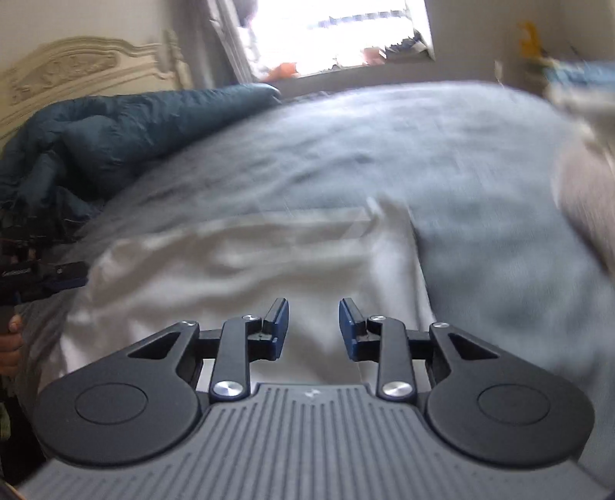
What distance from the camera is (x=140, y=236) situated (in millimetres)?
456

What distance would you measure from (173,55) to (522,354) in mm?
2276

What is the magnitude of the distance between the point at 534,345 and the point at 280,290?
0.198 m

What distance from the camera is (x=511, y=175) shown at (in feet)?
1.100

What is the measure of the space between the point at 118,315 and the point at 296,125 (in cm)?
77.3

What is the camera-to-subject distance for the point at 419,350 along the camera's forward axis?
0.274ft

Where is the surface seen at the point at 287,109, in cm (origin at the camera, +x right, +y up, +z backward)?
(-11.5, 60.7, -125.9)

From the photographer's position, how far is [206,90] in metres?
1.224

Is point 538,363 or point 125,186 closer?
point 538,363

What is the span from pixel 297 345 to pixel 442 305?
112mm

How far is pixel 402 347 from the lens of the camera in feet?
0.242

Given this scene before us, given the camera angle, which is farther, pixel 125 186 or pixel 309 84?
pixel 309 84

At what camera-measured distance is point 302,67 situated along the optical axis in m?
2.263

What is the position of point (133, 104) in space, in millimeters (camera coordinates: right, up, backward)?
(-723, 545, -911)

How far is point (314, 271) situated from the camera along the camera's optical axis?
0.238 metres

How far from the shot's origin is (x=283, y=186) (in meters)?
0.466

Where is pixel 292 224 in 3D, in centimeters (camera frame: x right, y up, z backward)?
(-2.0, 1.6, -30.7)

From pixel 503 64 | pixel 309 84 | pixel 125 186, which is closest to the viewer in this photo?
pixel 125 186

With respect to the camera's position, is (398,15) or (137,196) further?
(398,15)

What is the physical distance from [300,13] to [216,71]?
3.795ft

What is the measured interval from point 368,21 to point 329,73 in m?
0.929

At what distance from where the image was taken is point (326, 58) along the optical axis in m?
2.456

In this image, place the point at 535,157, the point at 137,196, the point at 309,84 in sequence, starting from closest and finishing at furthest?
the point at 535,157, the point at 137,196, the point at 309,84
